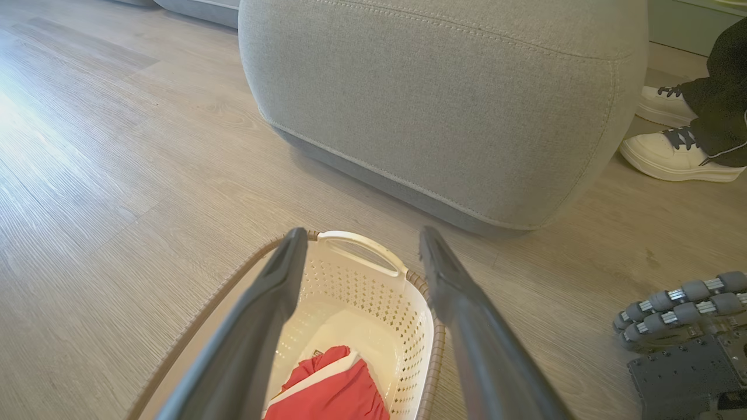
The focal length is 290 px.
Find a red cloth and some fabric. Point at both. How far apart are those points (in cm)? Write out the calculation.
Red cloth: pixel (343, 398), depth ≈ 32.2 cm
Fabric: pixel (465, 95), depth ≈ 30.8 cm
Offset in the image plane ≈ 36.3 cm
Depth offset = 32.2 - 30.8 = 1.4 cm
Total distance = sqrt(offset in the image plane^2 + depth offset^2) = sqrt(36.3^2 + 1.4^2) = 36.3 cm
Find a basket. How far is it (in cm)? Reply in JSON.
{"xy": [362, 310], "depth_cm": 42.0}
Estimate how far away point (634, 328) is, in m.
0.33
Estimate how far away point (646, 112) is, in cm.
77.8
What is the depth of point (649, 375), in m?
0.32
